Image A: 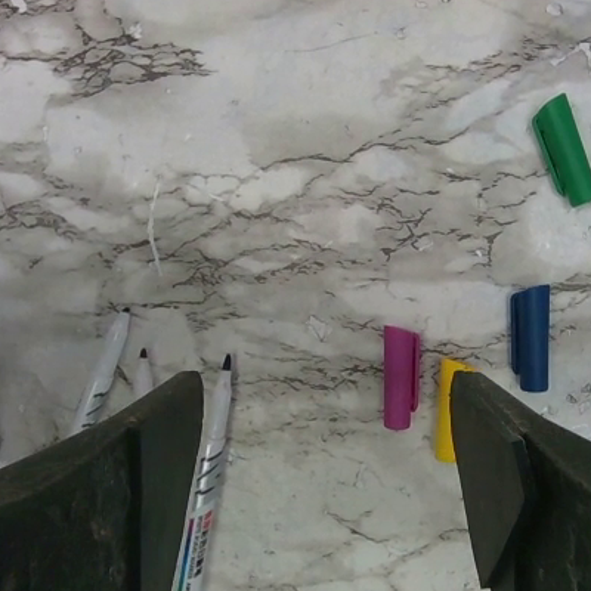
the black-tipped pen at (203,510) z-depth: 248 millimetres
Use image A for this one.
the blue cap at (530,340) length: 41 millimetres
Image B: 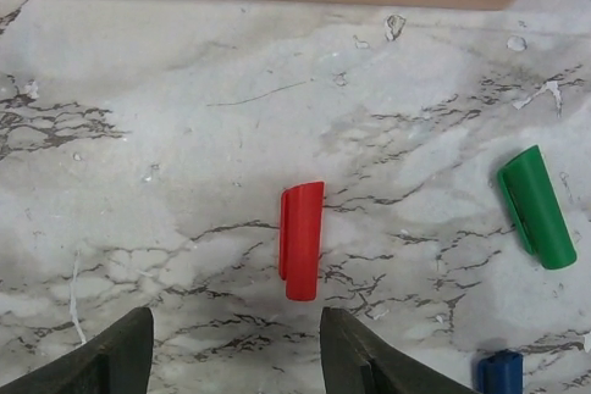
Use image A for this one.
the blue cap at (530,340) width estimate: 15 millimetres
